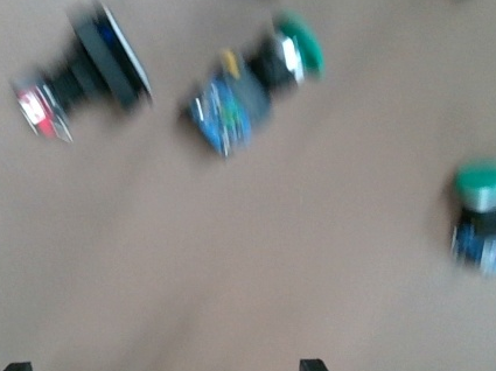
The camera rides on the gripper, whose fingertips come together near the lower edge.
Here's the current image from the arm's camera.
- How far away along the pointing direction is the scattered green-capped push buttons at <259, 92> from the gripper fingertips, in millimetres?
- ~90 mm
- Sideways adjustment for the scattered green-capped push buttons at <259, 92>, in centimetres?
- right by 4.5 cm
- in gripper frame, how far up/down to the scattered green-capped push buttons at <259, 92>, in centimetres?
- up by 10.9 cm
